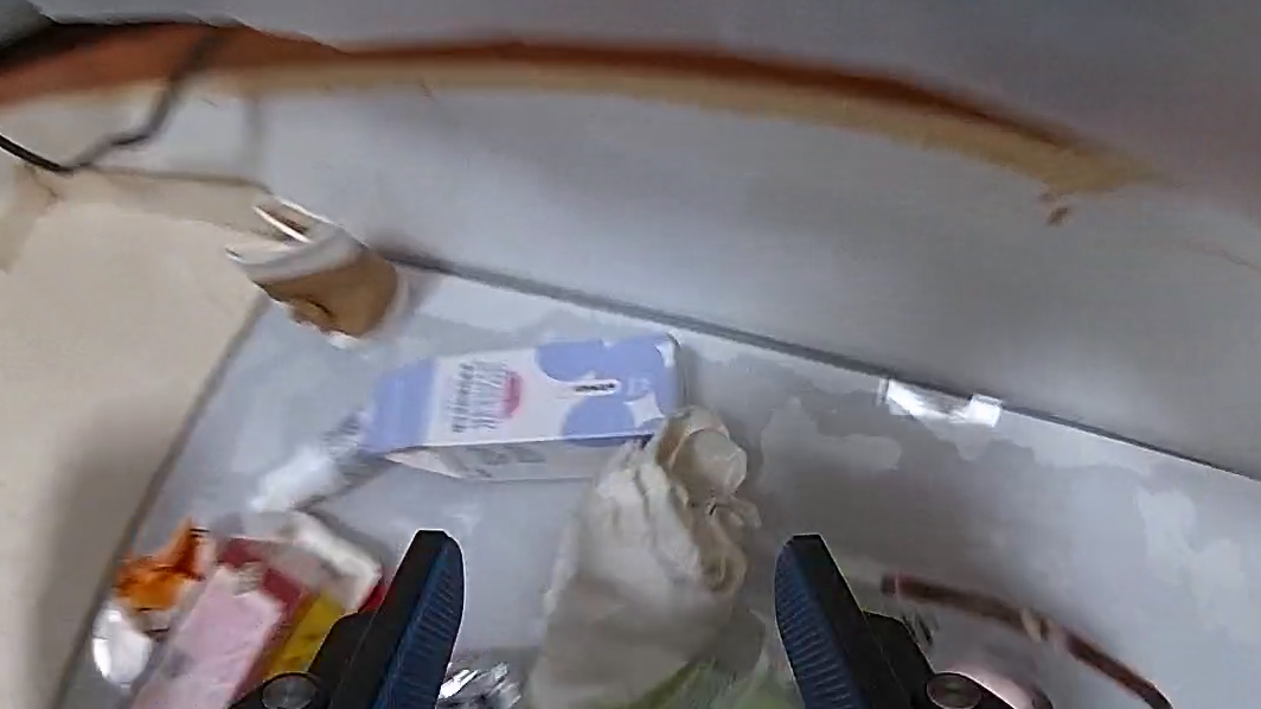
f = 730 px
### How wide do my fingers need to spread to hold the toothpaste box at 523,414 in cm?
roughly 4.2 cm

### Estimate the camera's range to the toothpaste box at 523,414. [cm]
roughly 22.6 cm

